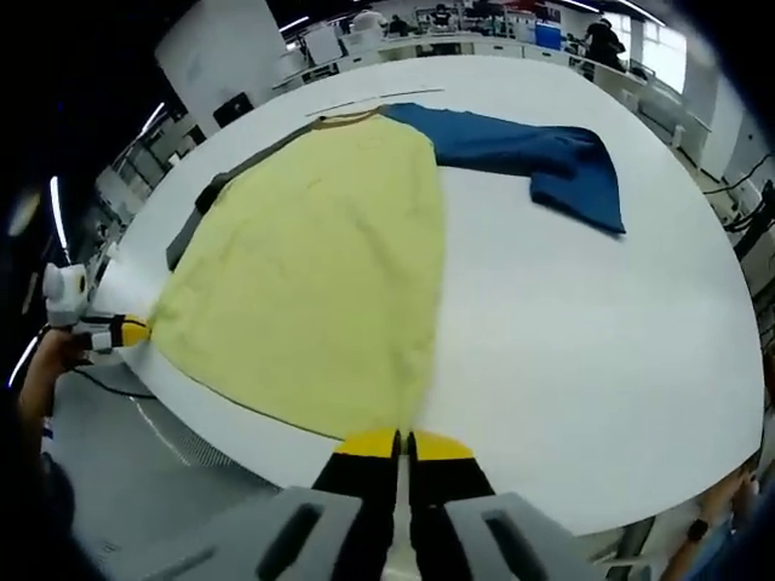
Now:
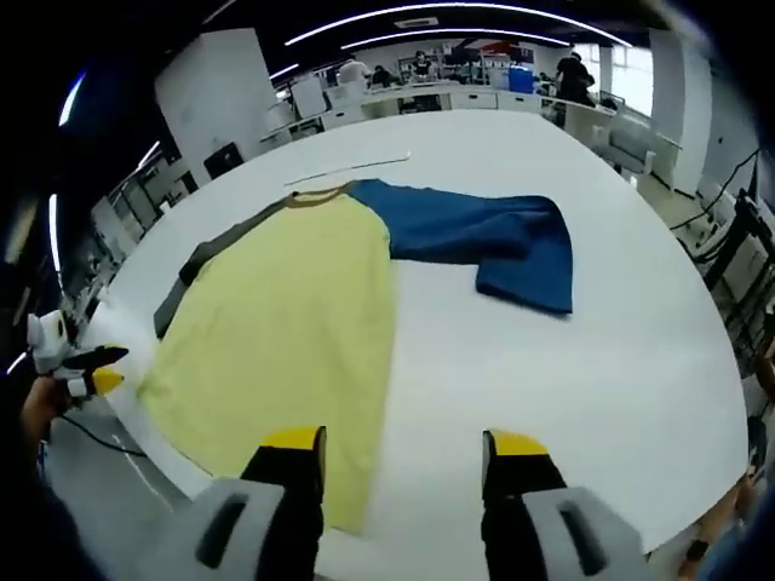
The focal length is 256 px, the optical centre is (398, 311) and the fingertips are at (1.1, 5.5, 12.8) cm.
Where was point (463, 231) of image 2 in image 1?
[512, 146]
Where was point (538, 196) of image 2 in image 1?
[581, 128]
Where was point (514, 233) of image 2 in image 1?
[562, 154]
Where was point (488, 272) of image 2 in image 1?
[542, 184]
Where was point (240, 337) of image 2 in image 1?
[266, 248]
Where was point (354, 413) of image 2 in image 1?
[403, 311]
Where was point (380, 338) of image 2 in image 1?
[433, 235]
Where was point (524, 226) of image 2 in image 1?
[572, 150]
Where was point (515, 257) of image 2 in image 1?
[565, 176]
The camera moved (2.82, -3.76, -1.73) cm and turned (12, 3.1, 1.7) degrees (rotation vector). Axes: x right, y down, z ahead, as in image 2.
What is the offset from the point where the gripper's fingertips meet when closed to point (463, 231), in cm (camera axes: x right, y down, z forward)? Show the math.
In image 1: (512, 146)
Lens distortion: too large to triangulate
Depth by eye ~ 24.8 cm
Right of the camera ~ 6.6 cm
Down from the camera ~ -8.2 cm
Offset = (right, down, depth) - fingertips = (6.6, -8.2, 24.8) - (1.1, 5.5, 12.8) = (5.5, -13.7, 12.0) cm
Would the fingertips close on that exact spot? no
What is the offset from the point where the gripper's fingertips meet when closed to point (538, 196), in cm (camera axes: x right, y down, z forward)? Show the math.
In image 1: (581, 128)
Lens distortion: too large to triangulate
Depth by eye ~ 24.3 cm
Right of the camera ~ 16.1 cm
Down from the camera ~ -13.3 cm
Offset = (right, down, depth) - fingertips = (16.1, -13.3, 24.3) - (1.1, 5.5, 12.8) = (15.0, -18.8, 11.5) cm
Would the fingertips close on that exact spot? no
